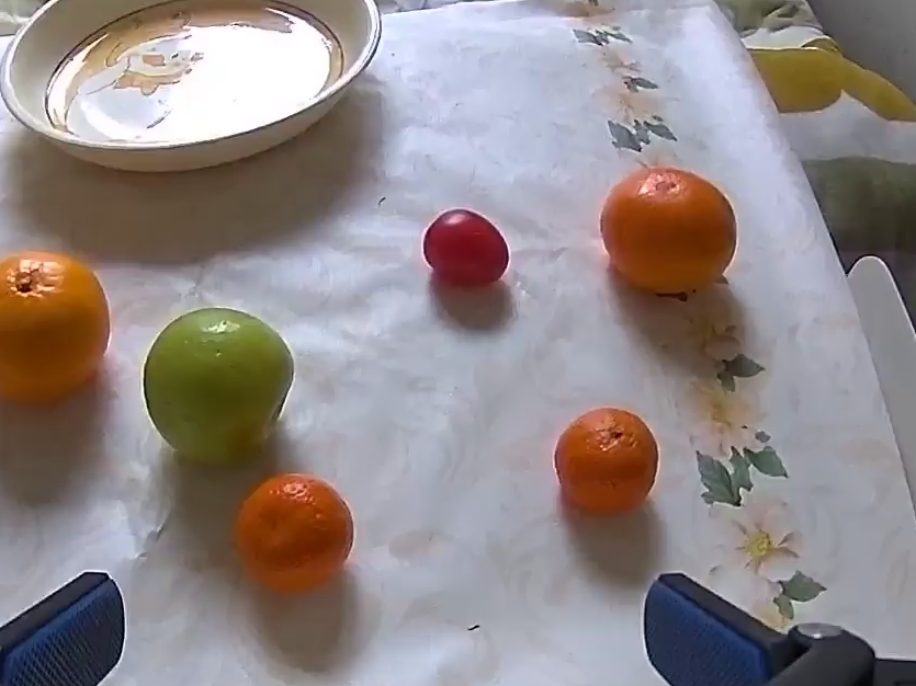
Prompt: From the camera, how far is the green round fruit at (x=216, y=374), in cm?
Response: 25.2 centimeters.

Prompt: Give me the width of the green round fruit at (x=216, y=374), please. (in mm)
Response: 48 millimeters.

